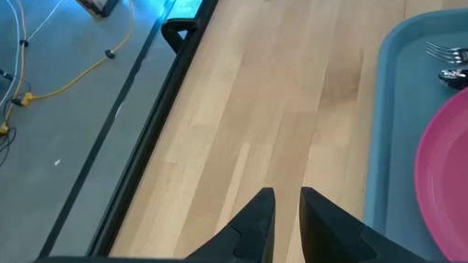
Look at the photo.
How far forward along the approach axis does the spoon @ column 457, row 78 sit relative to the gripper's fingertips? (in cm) 25.9 cm
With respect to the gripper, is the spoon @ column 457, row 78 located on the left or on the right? Right
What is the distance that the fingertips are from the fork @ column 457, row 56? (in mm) 378 mm
